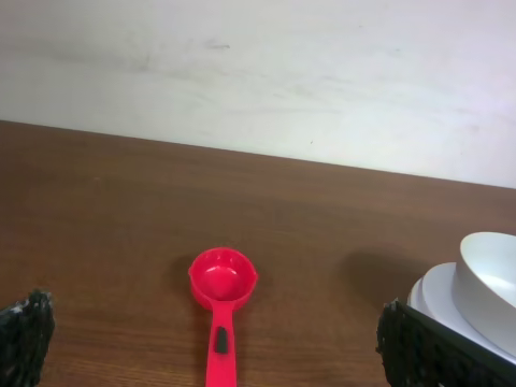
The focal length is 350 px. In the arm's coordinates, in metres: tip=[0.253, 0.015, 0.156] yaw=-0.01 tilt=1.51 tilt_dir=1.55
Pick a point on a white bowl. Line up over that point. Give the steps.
White bowl: pixel (509, 284)
Going straight down, the gripper lands: below the image
Gap right in the image: about 0.279 m
Gap up in the image: about 0.169 m
Image right, in the arm's axes = (cos(yaw), sin(yaw)) = (cos(-0.01), sin(-0.01)) = (1.000, -0.010)
Image up, in the arm's axes = (-sin(yaw), cos(yaw)) = (0.010, 1.000)
Move = gap right * image right + gap up * image up = 0.279 * (1.000, -0.010) + 0.169 * (0.010, 1.000) = (0.281, 0.166) m
Goal = tip + move = (0.253, 0.015) + (0.281, 0.166) = (0.534, 0.181) m
Distance to move = sqrt(0.281^2 + 0.166^2) = 0.326 m
Lined up before the move (within 0.02 m)? 0.326 >= 0.02, so no
